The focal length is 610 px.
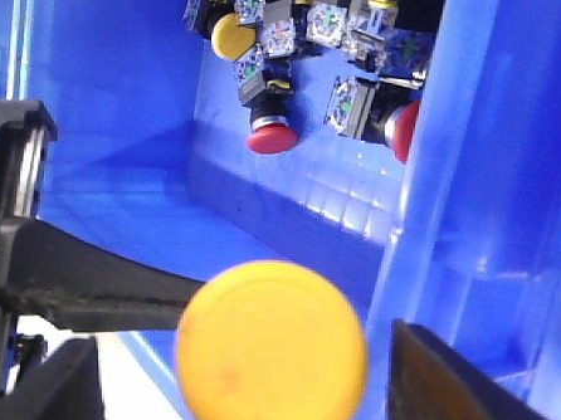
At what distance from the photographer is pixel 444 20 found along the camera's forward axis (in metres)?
0.157

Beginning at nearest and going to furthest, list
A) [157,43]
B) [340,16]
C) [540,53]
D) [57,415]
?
[57,415]
[540,53]
[340,16]
[157,43]

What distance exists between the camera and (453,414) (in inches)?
3.51

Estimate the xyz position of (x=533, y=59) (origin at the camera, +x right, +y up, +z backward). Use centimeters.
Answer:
(6.1, 3.6, -15.4)

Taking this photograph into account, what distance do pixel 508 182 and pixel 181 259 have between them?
0.295 metres

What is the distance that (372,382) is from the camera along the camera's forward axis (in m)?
0.176

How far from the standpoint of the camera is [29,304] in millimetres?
162

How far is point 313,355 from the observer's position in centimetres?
11.7

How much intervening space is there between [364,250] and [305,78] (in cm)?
13.0

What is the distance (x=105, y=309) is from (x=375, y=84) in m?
0.244

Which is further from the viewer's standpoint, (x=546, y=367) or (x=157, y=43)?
(x=157, y=43)

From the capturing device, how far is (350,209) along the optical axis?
396 mm

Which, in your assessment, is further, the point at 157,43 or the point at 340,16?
the point at 157,43

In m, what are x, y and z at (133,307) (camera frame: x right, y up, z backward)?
(-0.039, -0.026, -0.164)

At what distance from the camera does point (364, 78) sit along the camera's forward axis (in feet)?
1.222

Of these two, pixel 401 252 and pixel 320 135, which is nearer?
pixel 401 252

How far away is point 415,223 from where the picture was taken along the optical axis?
16.2 centimetres

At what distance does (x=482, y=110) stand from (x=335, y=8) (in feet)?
0.794

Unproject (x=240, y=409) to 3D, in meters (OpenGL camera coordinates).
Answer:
(-0.007, -0.037, -0.114)

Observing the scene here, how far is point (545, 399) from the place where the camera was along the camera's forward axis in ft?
0.442

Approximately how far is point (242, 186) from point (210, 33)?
0.408 feet

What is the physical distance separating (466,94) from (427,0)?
185 millimetres

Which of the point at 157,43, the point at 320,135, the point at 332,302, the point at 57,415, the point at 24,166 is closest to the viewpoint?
the point at 57,415
